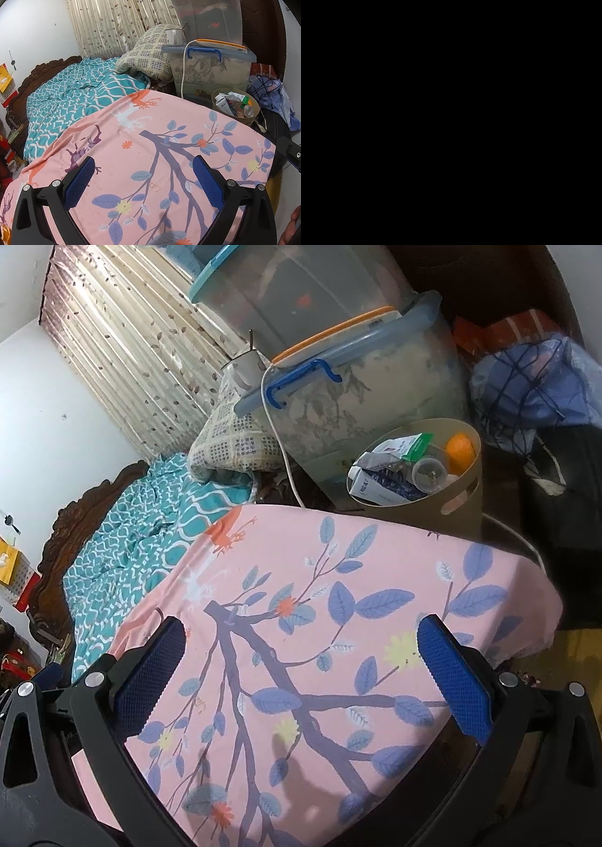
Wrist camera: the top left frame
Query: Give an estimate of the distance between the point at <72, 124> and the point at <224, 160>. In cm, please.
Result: Estimated: 57 centimeters.
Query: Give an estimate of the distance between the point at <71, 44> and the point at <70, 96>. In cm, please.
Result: Estimated: 161 centimeters.
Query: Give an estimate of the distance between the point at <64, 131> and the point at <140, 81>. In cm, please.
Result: Estimated: 53 centimeters.
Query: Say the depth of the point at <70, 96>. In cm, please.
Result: Maybe 90 centimeters.
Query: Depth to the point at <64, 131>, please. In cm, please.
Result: Its depth is about 44 centimeters.
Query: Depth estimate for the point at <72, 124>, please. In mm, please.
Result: 463 millimeters, roughly.
